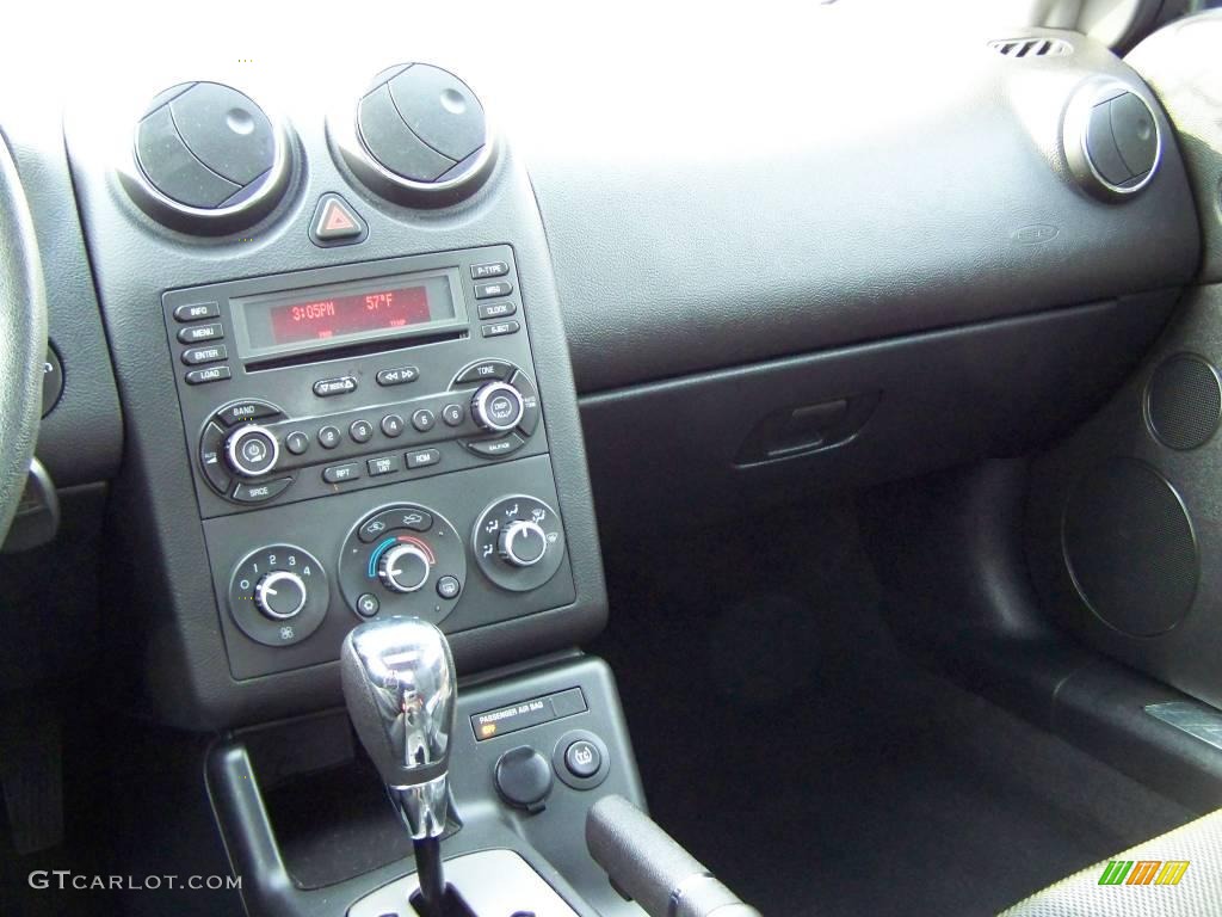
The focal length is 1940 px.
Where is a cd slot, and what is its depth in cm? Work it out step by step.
Position in the image: (352, 351)
Endpoints: (247, 368), (467, 334)
Size in pixels = √((467 - 247)² + (368 - 334)²) = 223 px
Physical size ≈ 13.2 cm
Distance = focal length × physical size / size in pixels = 1940 × 13.2 / 223 = 114.8 cm
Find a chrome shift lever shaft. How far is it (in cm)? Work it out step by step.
Position in the image: (405, 713)
Endpoints: (386, 620), (426, 837)
Size in pixels = √((426 - 386)² + (837 - 620)²) = 221 px
Physical size ≈ 11.2 cm
Distance = focal length × physical size / size in pixels = 1940 × 11.2 / 221 = 98.3 cm
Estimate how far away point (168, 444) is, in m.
1.10
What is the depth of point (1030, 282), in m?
1.46
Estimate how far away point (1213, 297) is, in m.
1.52
